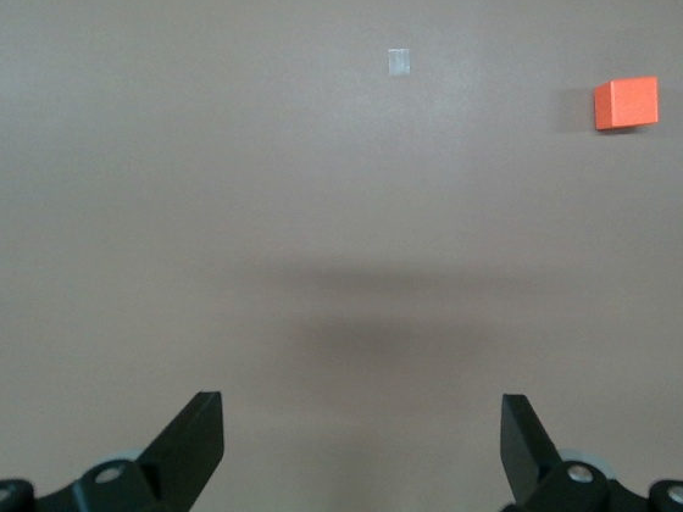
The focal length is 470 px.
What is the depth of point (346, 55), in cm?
55.1
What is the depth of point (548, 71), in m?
0.546
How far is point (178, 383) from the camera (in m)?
0.608
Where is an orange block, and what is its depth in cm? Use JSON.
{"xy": [625, 103], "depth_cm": 50.4}
